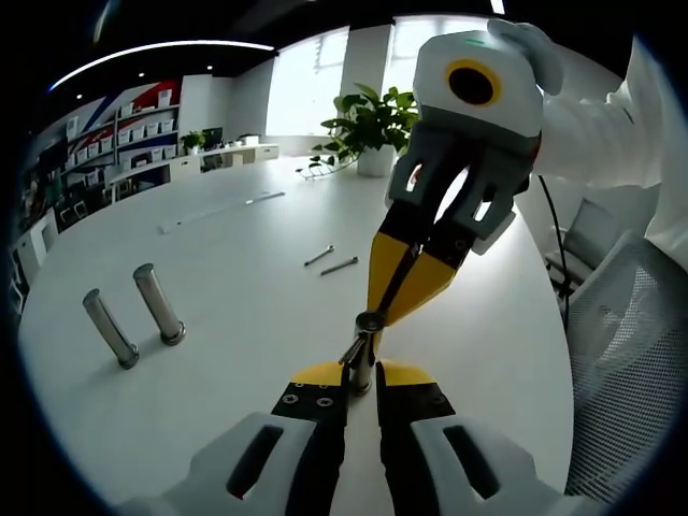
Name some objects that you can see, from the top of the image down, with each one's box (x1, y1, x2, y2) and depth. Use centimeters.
1. green potted plant: [309, 84, 418, 176], 66.3 cm
2. green potted plant: [181, 131, 205, 155], 212.5 cm

